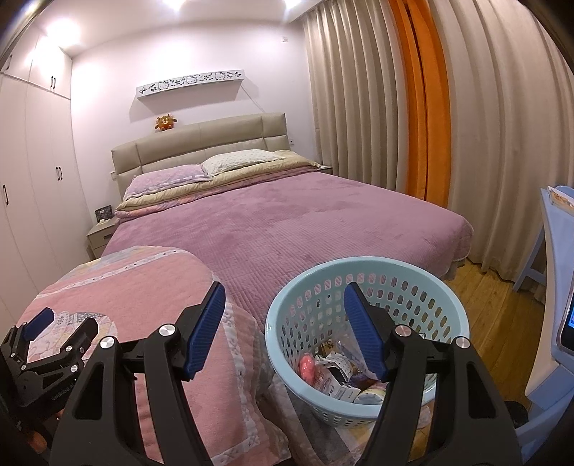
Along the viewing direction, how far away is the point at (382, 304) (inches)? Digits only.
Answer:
14.3
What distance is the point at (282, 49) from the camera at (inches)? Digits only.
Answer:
80.1
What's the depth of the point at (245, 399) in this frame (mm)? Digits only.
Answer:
186
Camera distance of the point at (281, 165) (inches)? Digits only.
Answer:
70.5
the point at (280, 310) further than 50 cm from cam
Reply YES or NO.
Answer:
NO
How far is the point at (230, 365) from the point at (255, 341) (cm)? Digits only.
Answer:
7.0
